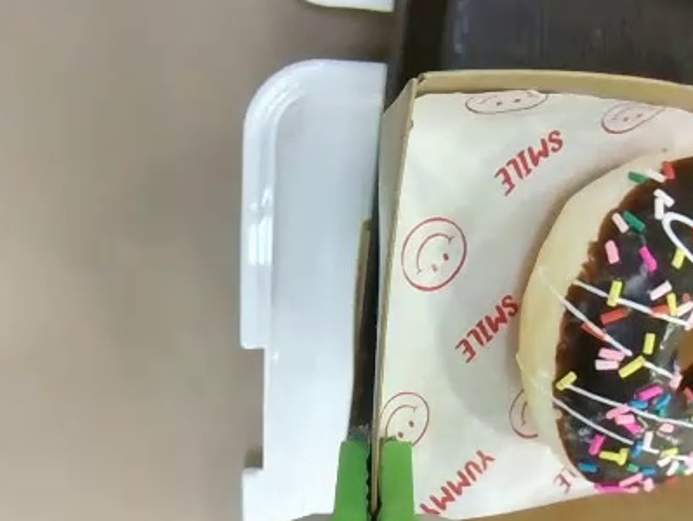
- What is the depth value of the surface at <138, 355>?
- 42.6 centimetres.
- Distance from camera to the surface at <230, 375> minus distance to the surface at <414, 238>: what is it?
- 28.9 centimetres.
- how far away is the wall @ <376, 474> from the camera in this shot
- 12.8 centimetres.
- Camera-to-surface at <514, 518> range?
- 18.2 centimetres.
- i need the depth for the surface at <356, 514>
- 11.4 centimetres.
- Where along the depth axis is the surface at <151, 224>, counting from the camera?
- 39.8 centimetres.
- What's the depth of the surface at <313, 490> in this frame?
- 45.9 centimetres.
